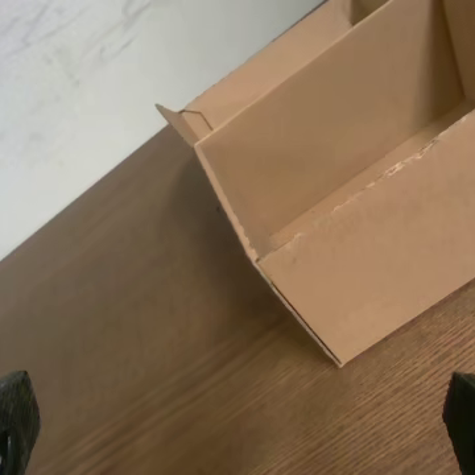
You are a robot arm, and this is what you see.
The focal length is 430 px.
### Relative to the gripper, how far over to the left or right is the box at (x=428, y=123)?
right: 140 mm

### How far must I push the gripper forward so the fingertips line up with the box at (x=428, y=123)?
265 mm

